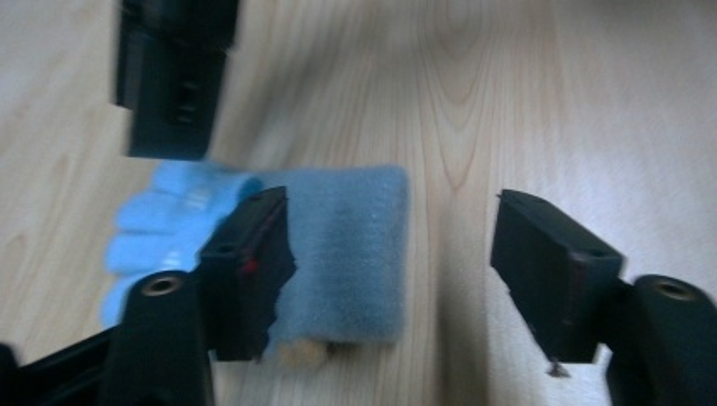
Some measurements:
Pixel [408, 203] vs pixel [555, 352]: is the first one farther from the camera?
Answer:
Yes
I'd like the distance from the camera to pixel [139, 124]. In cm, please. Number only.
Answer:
12.1
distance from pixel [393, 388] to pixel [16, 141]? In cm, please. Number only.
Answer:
27.4
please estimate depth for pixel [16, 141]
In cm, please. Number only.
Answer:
23.3
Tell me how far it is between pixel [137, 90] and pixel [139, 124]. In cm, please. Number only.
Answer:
1.1
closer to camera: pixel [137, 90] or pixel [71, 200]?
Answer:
pixel [137, 90]
